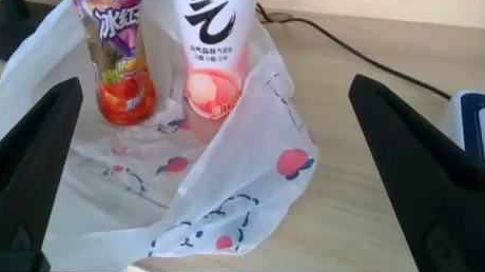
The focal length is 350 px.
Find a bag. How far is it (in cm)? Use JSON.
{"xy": [216, 217], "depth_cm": 24.4}
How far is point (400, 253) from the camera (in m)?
0.240
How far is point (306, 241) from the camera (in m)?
0.251
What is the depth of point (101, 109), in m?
0.371
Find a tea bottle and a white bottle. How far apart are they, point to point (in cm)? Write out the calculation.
Tea bottle: pixel (111, 17), depth: about 29.7 cm
White bottle: pixel (216, 22), depth: about 25.6 cm
Gap across the image: about 8.9 cm
Depth gap = 29.7 - 25.6 = 4.1 cm
Straight-line distance = sqrt(gap across the image^2 + depth gap^2) = sqrt(8.9^2 + 4.1^2) = 9.8 cm
